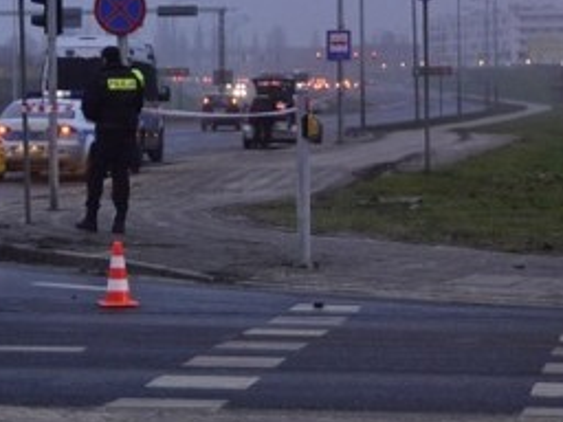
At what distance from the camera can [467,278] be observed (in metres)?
19.0

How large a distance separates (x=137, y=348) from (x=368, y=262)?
22.1ft

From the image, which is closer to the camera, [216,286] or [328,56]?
[216,286]

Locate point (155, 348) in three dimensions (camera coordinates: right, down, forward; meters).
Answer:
(-0.91, 0.99, 13.84)

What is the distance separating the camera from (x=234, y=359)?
13.2 m

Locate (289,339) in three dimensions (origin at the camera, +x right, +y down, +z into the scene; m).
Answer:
(0.05, 0.96, 14.36)

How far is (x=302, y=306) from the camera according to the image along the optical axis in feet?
54.7

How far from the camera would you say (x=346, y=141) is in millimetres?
56702

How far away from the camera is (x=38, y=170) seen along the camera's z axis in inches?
1383

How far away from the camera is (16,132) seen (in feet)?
110

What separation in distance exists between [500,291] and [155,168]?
2113 cm

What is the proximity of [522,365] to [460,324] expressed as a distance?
8.05ft

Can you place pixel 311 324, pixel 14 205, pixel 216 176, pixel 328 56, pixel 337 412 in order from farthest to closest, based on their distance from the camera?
pixel 328 56
pixel 216 176
pixel 14 205
pixel 311 324
pixel 337 412

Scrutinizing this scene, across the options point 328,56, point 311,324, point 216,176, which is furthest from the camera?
point 328,56

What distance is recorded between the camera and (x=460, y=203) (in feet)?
96.6

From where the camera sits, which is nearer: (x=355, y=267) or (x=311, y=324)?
(x=311, y=324)

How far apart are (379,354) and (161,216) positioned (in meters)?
12.8

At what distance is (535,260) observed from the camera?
2054 cm

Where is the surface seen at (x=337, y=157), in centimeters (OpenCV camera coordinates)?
(130, -125, 4452)

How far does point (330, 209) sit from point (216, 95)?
155 feet

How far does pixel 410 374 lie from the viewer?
12551mm

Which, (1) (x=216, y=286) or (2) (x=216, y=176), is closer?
(1) (x=216, y=286)

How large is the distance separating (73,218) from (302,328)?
32.6 ft
